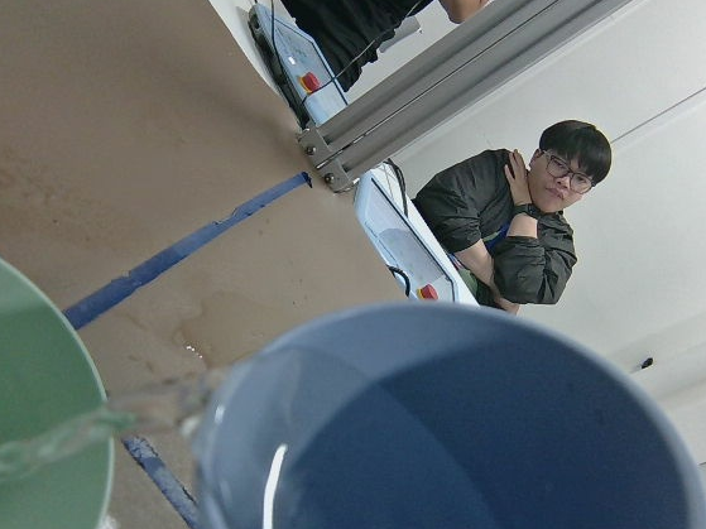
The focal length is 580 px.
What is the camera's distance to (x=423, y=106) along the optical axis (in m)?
0.54

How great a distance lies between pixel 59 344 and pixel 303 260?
0.28 m

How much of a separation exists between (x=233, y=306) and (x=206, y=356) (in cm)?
4.9

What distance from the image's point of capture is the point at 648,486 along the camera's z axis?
6.27 inches

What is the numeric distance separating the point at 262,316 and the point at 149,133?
0.452 feet

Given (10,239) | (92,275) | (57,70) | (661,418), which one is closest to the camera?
(661,418)

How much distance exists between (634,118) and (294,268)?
2.21 metres

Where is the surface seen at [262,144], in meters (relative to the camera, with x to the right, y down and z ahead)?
(-0.079, -0.104, 0.510)

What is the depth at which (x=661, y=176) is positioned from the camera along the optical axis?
230.8 centimetres

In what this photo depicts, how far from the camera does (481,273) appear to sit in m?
1.52

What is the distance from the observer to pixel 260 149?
50.1 cm

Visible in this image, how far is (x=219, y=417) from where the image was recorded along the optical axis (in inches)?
6.52

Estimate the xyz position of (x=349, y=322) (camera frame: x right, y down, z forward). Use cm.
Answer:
(-0.1, 1.9, 18.9)

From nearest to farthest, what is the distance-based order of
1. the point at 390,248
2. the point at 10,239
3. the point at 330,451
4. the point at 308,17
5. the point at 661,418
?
the point at 661,418 → the point at 330,451 → the point at 10,239 → the point at 390,248 → the point at 308,17

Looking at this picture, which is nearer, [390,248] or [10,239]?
[10,239]

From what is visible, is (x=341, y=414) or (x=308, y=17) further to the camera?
(x=308, y=17)

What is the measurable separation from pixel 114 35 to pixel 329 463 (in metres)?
0.34

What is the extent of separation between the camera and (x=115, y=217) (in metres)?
0.31

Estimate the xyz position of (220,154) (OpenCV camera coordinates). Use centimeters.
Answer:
(-10.0, -8.2, 44.1)

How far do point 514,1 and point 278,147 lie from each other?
0.24 metres

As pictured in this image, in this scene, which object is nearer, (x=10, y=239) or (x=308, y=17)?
(x=10, y=239)

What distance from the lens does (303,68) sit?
3.287ft

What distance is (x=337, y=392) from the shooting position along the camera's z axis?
0.19m
